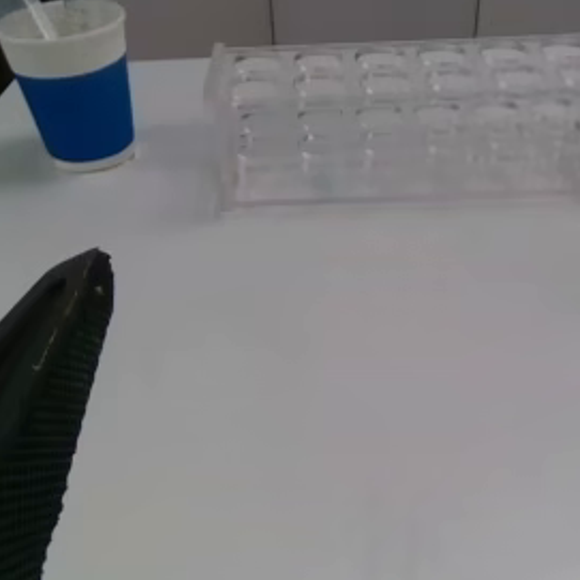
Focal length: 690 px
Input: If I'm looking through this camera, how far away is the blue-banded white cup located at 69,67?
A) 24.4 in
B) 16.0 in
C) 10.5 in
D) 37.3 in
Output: B)
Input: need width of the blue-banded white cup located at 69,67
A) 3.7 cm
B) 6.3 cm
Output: B)
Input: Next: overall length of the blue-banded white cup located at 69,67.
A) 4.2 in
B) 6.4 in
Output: A)
